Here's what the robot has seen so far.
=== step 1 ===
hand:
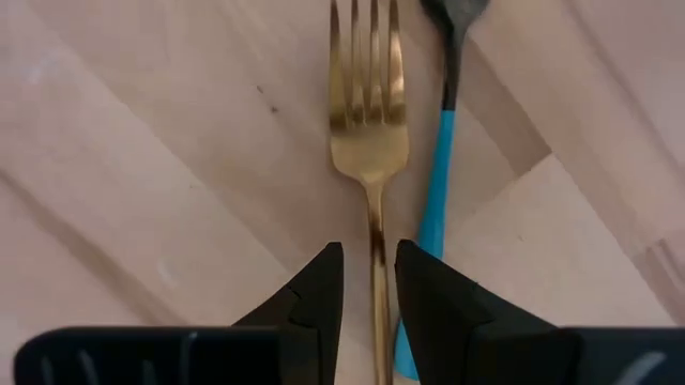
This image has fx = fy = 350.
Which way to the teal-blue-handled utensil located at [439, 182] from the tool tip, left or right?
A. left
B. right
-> B.
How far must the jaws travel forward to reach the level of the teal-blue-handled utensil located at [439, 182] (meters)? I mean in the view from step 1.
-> 0.006 metres.
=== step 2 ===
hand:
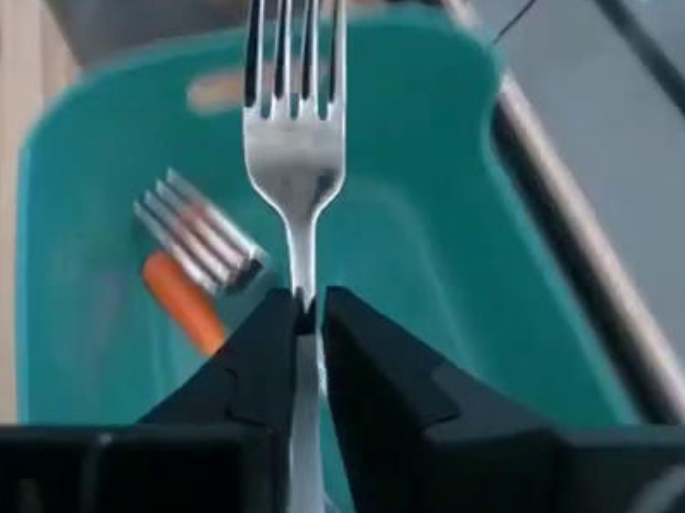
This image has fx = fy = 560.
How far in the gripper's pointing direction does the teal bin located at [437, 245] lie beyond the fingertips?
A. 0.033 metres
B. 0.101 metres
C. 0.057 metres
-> B.
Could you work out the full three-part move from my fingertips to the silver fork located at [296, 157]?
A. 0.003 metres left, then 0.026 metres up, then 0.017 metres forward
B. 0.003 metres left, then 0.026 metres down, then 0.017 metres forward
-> A.
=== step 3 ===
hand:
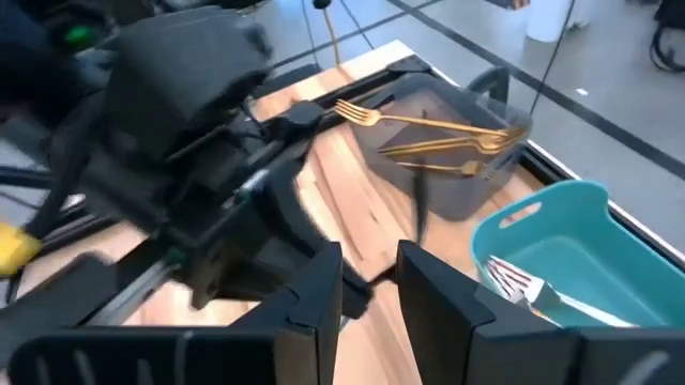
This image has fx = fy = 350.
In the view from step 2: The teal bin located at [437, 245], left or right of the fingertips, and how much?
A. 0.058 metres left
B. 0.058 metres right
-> B.
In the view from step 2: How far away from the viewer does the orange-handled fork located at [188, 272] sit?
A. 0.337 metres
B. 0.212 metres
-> B.
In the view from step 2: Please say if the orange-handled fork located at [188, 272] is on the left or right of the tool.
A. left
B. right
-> A.
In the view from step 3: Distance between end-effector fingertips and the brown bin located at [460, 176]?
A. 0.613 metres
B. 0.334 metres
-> B.
